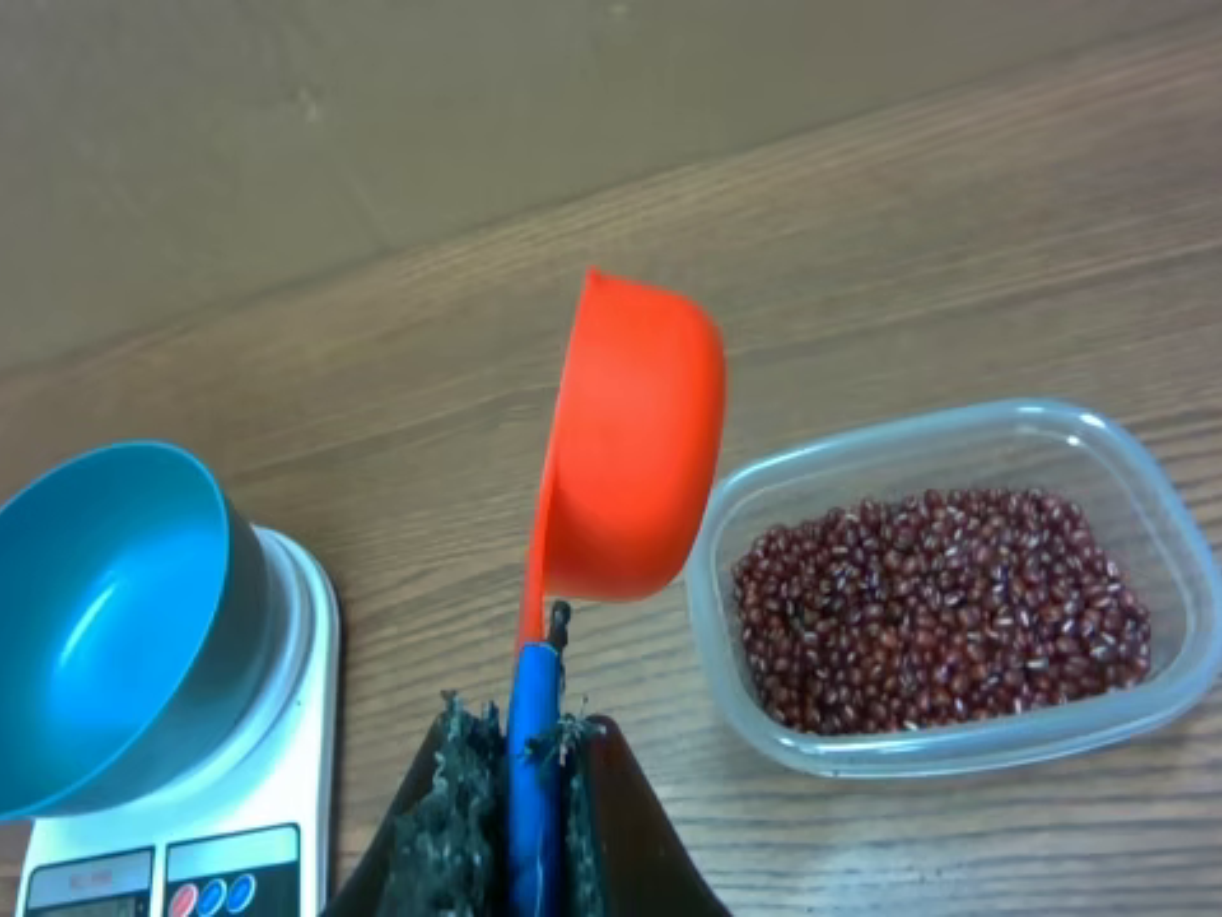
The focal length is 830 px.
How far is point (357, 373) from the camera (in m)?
0.523
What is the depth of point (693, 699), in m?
0.349
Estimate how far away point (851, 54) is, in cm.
47.8
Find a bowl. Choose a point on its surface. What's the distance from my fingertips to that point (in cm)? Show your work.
Where the fingertips would meet: at (552, 759), depth: about 9.5 cm
Bowl: at (1004, 444), depth: about 30.3 cm
Ahead = object depth - fingertip depth = 30.3 - 9.5 = 20.8 cm
Right of the fingertips: about 16.6 cm
Down from the fingertips: about -3.9 cm
Straight-line distance = sqrt(ahead^2 + right^2 + down^2) = sqrt(20.8^2 + 16.6^2 + (-3.9)^2) = 26.9 cm
